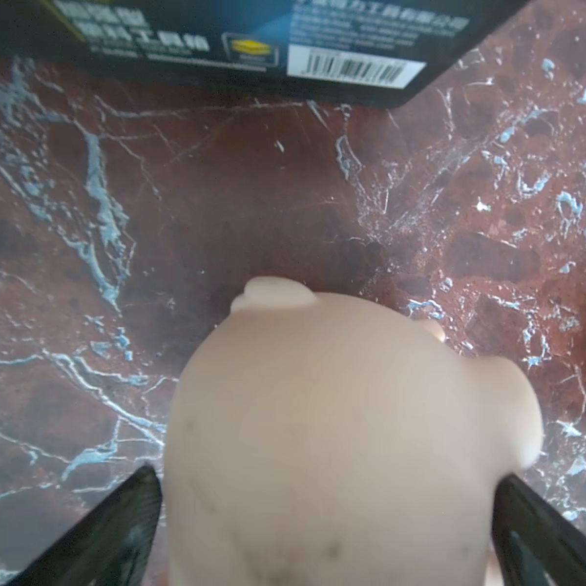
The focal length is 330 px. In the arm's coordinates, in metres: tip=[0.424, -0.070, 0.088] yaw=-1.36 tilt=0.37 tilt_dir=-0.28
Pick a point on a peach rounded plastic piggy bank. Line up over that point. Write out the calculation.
Peach rounded plastic piggy bank: at (348, 438)
Where the gripper would land: (319, 477)
Offset right in the picture ≈ 0.002 m
Offset up in the picture ≈ 0.024 m
Picture right, in the arm's axes = (cos(yaw), sin(yaw)) = (cos(-1.36), sin(-1.36)) = (0.209, -0.978)
Picture up, in the arm's axes = (-sin(yaw), cos(yaw)) = (0.978, 0.209)
Move = offset right * picture right + offset up * picture up = 0.002 * (0.209, -0.978) + 0.024 * (0.978, 0.209) = (0.024, 0.003) m
Goal = tip + move = (0.424, -0.070) + (0.024, 0.003) = (0.448, -0.067) m
Length of the move = sqrt(0.024^2 + 0.003^2) = 0.024 m
Lined up before moving (within 0.02 m)? 0.024 >= 0.02, so no
